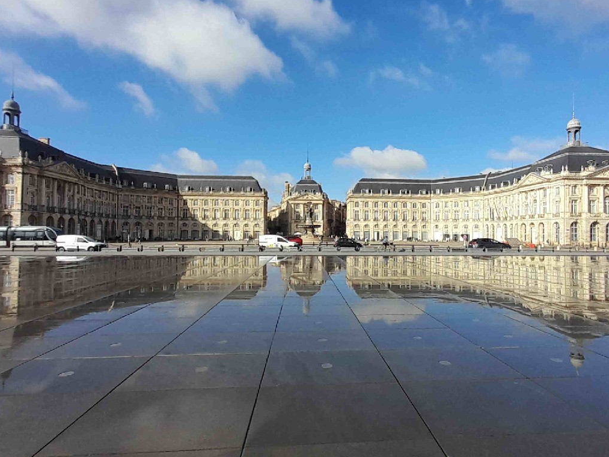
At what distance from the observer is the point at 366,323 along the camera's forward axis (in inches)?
346

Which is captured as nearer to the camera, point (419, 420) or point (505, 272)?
point (419, 420)

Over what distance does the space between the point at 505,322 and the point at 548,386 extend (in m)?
3.95

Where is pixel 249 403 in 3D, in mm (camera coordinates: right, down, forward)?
(-625, 2060, 4742)

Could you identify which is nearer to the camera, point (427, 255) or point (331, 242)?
point (427, 255)

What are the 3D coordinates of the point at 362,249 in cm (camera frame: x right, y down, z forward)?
(782, 279, 5213)

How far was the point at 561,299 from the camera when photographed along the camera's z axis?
11.5m

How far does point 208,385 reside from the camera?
5.37 metres

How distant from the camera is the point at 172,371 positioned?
5.98 m

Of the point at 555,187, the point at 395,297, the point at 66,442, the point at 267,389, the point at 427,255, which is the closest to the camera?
the point at 66,442

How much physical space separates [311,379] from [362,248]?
2016 inches

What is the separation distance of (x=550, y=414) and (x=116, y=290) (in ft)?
45.4

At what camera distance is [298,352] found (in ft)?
22.3

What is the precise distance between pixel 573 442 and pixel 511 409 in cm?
76

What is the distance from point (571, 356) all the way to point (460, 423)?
11.2 feet

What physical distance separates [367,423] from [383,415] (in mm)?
264

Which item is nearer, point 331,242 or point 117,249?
point 117,249

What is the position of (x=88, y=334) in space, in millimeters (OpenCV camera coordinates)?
(-4184, 2084, 8286)

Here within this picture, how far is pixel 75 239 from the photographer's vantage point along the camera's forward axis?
47.1 meters

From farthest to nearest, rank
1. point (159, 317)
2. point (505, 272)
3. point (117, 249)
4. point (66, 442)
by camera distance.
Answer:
point (117, 249), point (505, 272), point (159, 317), point (66, 442)

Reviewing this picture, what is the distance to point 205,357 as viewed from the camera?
21.7 feet

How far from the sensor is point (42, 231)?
52.1m

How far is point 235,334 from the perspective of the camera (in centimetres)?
808
